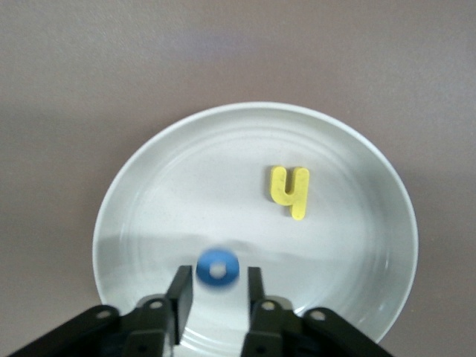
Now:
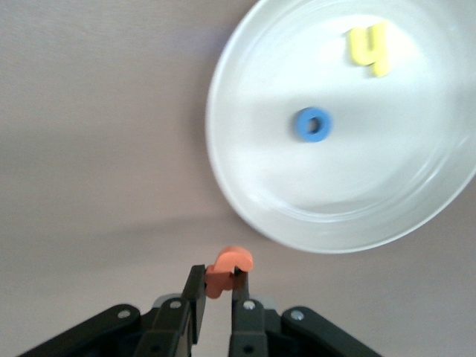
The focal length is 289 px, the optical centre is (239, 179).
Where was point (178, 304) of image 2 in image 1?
on the gripper
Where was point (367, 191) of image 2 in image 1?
hidden
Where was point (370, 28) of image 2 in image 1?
[292, 172]
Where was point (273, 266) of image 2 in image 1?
out of view
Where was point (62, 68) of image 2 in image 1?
out of view
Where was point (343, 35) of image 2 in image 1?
[264, 168]
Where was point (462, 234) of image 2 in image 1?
out of view
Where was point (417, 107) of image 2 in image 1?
[332, 258]
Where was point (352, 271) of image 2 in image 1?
out of view
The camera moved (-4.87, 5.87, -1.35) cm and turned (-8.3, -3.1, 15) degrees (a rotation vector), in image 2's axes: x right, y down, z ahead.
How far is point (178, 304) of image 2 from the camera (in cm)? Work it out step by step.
Match in image 1: it moves with the camera, so can't triangulate
Estimated depth ≈ 11.7 cm
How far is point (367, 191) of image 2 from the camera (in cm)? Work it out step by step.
Match in image 1: hidden, so can't triangulate
Estimated depth ≈ 23.1 cm
